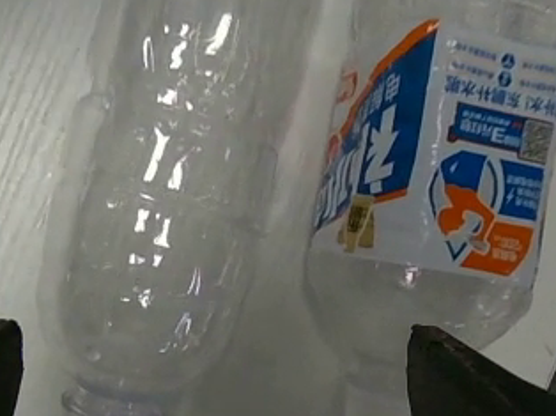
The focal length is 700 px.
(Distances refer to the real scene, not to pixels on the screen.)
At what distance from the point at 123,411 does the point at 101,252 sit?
5.7 cm

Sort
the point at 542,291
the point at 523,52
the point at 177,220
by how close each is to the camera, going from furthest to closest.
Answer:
the point at 542,291, the point at 177,220, the point at 523,52

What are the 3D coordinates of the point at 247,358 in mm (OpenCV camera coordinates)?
(-12, 56, 254)

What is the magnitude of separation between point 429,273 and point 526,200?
0.132 ft

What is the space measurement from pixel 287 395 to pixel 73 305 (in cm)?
8.6

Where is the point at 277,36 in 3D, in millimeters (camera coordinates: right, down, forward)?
(-1, -61, 256)

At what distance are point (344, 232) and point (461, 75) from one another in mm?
61

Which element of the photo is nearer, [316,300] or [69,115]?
[69,115]

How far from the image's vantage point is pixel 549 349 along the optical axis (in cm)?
28.7

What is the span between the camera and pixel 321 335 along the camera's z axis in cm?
26.2

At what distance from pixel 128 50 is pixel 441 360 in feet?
0.542

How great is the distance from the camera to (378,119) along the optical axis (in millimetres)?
230

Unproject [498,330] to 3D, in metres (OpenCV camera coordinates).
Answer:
(0.075, 0.042, 0.239)

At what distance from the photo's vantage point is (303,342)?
0.260m

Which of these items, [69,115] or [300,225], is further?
[300,225]

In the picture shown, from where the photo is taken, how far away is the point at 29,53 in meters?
0.234

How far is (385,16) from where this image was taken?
24.6cm

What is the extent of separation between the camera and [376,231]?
0.744ft

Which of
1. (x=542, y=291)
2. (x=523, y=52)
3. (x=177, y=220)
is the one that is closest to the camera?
(x=523, y=52)

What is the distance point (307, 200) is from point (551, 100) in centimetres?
8.8

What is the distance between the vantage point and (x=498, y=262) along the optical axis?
0.227m

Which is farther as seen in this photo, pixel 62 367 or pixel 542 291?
pixel 542 291

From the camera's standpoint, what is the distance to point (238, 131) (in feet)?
0.829
